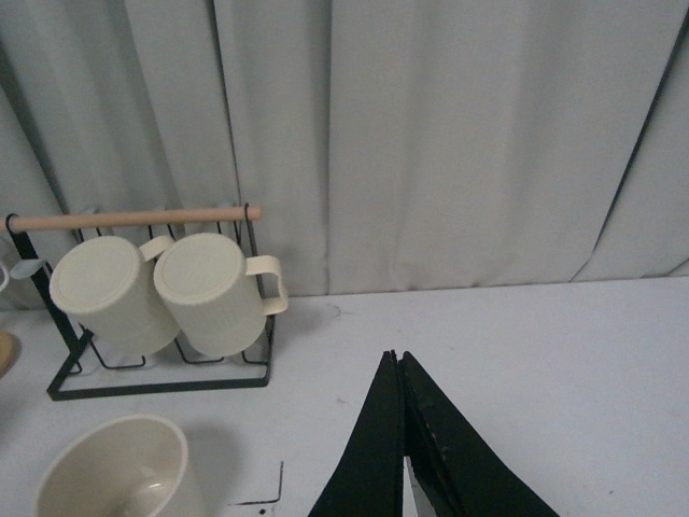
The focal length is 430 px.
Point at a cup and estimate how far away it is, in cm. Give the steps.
Location: (113, 469)
Edges: (52, 465), (188, 465)
Size in the image = 188 - 52 = 136 px
True size: about 9.2 cm
Depth = focal length * true size / size in the image = 430 * 9.2 / 136 = 29.1 cm
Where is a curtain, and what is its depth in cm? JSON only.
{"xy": [463, 141], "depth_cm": 44.1}
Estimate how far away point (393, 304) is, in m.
0.567
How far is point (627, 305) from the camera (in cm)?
55.5
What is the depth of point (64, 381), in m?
0.453
